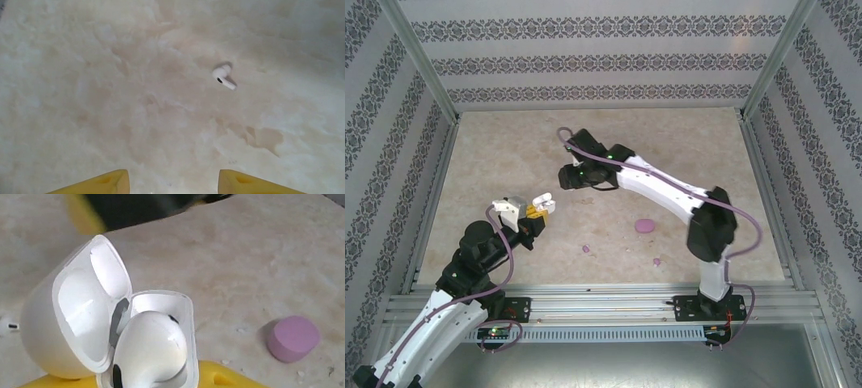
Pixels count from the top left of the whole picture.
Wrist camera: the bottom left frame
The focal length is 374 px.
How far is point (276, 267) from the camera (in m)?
0.521
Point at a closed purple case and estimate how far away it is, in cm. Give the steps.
Pixel: (293, 338)
Edge pixels: (278, 318), (304, 356)
Span in pixels = √((304 − 278)² + (356 − 318)²) = 46 px
Physical span ≈ 4.6 cm
Distance from the camera = focal length × physical span ÷ span in pixels = 374 × 4.6 ÷ 46 = 37.4 cm
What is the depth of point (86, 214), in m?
0.173
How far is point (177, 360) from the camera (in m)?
0.076
